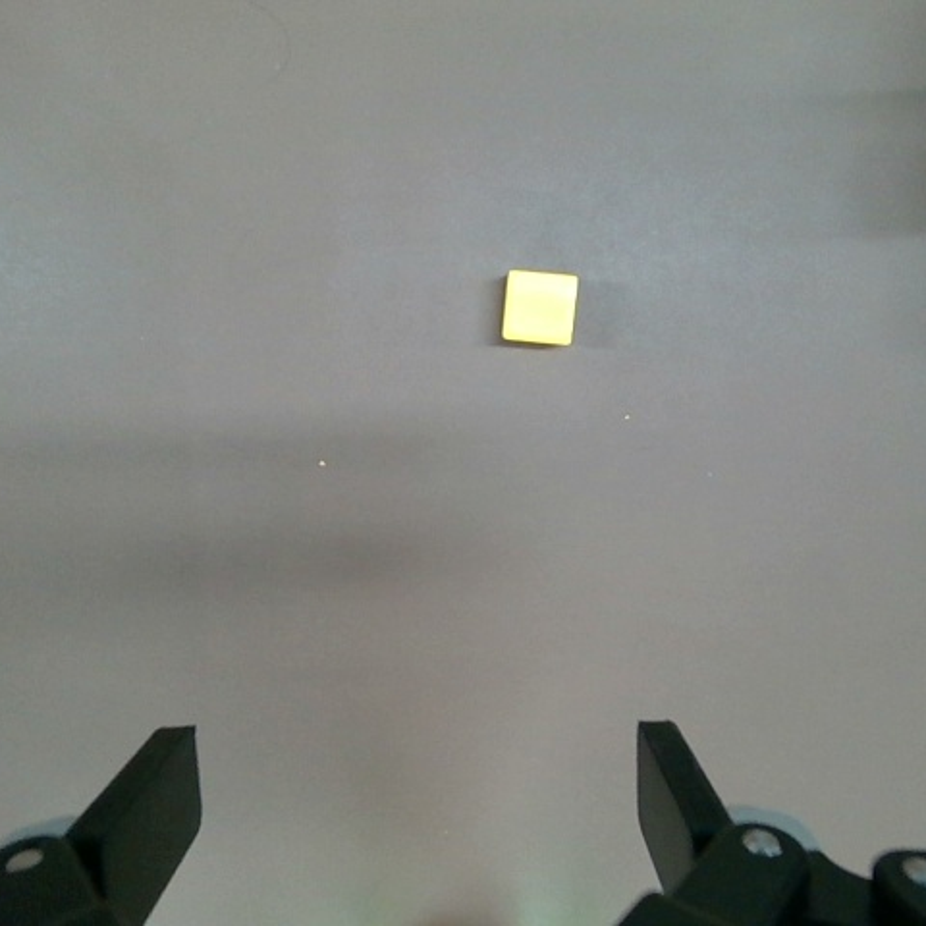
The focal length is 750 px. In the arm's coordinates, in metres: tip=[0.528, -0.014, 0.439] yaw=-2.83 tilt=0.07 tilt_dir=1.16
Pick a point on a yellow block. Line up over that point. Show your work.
Yellow block: at (537, 317)
Spot straight below the gripper: (473, 448)
Error right in the picture ≈ 0.048 m
Error up in the picture ≈ 0.101 m
Picture right, in the arm's axes = (cos(yaw), sin(yaw)) = (cos(-2.83), sin(-2.83)) = (-0.952, -0.307)
Picture up, in the arm's axes = (-sin(yaw), cos(yaw)) = (0.307, -0.952)
Move = error right · picture right + error up · picture up = 0.048 · (-0.952, -0.307) + 0.101 · (0.307, -0.952) = (-0.015, -0.111) m
Goal = tip + move = (0.528, -0.014) + (-0.015, -0.111) = (0.513, -0.125) m
Distance to move = √((-0.015)² + (-0.111)²) = 0.112 m
Already lined up (within 0.02 m)? 0.112 ≥ 0.02, so no
